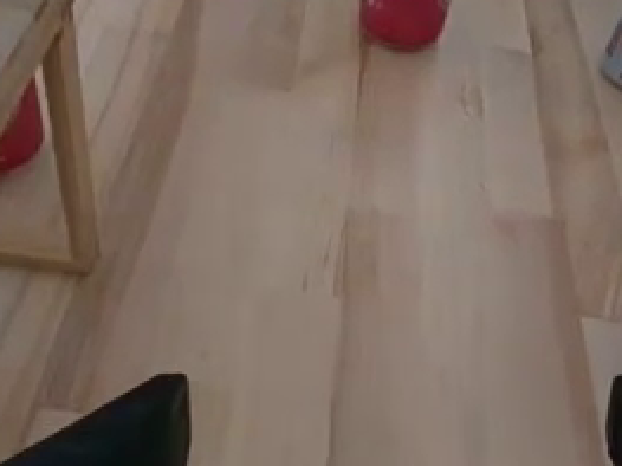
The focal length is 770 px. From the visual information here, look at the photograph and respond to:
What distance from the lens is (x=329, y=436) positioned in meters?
0.363

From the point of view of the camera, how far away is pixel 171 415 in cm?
9.5

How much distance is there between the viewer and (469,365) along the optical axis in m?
0.402

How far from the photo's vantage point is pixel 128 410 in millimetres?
90

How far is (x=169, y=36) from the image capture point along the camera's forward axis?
575 millimetres

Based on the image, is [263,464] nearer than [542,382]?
Yes

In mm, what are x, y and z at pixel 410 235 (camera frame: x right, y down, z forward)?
(61, 2, 464)

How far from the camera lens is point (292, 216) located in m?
0.462

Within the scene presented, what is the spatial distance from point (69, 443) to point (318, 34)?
1.809 ft

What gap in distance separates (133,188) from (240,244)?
0.246ft

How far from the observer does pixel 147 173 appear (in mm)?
472

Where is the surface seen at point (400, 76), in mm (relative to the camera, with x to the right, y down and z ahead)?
(68, -116, 579)

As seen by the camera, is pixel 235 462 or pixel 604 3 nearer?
pixel 235 462

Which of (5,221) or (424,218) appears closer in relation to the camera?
(5,221)

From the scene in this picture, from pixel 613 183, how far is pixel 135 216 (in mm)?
322

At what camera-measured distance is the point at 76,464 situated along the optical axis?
74 mm

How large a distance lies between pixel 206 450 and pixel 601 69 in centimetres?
45.8

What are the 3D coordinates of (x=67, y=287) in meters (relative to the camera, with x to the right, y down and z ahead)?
(-0.127, 0.029, 0.404)

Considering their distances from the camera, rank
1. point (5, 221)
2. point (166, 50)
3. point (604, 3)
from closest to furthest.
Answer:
point (5, 221)
point (166, 50)
point (604, 3)

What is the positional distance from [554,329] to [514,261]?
0.053 metres

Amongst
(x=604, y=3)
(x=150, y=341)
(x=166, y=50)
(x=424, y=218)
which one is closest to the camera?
(x=150, y=341)

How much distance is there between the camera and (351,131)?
0.526 meters

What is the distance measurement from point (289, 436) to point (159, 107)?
0.255 metres
